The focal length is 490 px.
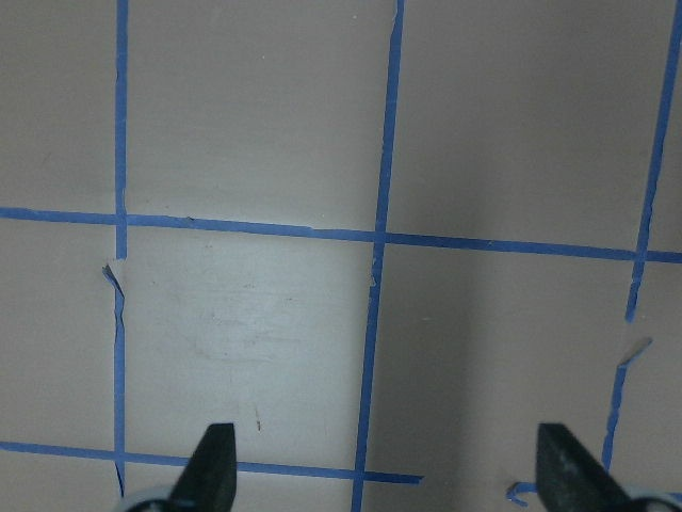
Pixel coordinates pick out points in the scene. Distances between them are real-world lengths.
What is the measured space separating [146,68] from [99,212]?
0.453ft

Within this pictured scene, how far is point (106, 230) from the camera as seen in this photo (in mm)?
460

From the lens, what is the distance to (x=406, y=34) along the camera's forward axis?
429mm

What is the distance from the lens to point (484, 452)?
48.7 centimetres

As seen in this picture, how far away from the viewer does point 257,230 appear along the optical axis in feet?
1.500

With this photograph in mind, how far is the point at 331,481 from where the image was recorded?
19.44 inches

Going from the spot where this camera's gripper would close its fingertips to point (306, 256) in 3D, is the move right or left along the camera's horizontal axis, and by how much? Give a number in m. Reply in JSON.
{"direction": "left", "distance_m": 0.049}

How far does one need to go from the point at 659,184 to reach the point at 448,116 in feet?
0.660

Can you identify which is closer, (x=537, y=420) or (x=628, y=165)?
(x=628, y=165)

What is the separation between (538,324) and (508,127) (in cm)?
18.5

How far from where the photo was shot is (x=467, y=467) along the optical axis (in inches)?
19.27

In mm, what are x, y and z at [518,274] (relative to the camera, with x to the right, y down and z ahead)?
(161, 18, 459)

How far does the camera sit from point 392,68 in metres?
0.433

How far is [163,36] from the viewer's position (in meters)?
0.433

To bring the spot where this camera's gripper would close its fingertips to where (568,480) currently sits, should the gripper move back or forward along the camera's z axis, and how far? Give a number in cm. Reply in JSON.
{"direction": "back", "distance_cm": 3.6}

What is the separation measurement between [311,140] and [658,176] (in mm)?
314

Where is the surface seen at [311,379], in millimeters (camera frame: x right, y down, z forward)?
(-33, 120, 478)

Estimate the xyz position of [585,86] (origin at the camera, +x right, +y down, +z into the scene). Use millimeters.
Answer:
(211, -148, 433)

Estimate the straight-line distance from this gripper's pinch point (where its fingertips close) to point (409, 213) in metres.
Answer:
0.311

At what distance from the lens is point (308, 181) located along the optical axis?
1.474ft

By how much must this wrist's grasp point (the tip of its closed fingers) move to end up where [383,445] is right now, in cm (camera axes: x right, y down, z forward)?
(2.5, 12.9, 32.7)

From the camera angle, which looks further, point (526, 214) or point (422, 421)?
point (422, 421)

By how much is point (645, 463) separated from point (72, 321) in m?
0.577

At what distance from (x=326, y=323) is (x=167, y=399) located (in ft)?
0.574

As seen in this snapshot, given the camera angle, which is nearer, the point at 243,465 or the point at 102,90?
the point at 102,90
